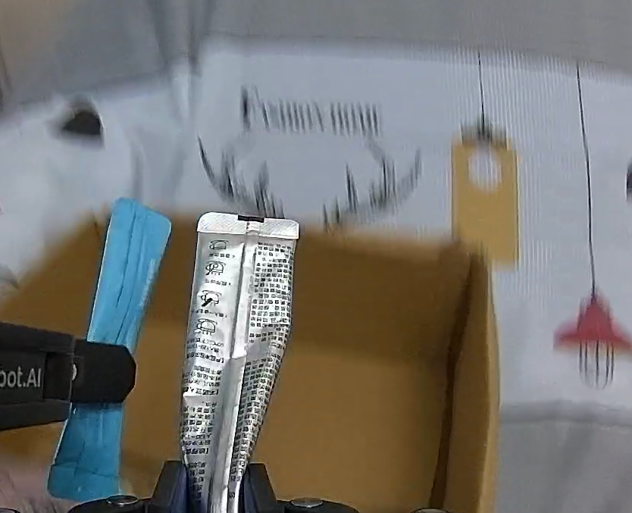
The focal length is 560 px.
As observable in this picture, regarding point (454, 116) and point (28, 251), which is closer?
point (28, 251)

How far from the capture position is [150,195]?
1.597ft

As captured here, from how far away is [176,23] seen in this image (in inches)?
21.40

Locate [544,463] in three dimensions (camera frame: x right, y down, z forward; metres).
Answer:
(0.163, 0.135, 0.351)

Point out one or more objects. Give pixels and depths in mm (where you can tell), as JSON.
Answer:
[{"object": "patterned cover", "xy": [600, 139], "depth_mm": 466}, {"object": "silver snack stick", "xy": [240, 351]}, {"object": "cardboard box", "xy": [471, 381]}, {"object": "blue snack packet", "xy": [125, 274]}]

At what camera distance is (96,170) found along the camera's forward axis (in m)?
0.459

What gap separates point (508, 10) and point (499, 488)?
422mm

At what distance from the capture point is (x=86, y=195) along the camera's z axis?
1.414ft

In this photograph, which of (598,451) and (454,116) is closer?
(598,451)

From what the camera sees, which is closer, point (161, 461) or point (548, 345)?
point (161, 461)

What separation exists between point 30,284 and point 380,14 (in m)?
0.391

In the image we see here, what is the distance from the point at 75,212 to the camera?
410 millimetres

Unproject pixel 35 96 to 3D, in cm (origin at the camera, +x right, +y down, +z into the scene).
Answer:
(-31.4, -19.7, 58.3)

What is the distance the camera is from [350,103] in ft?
1.622

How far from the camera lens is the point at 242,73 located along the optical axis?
0.505 m

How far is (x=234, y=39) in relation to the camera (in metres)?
0.513

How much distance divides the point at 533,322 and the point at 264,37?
34.7 centimetres

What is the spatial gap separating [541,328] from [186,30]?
1.412 feet
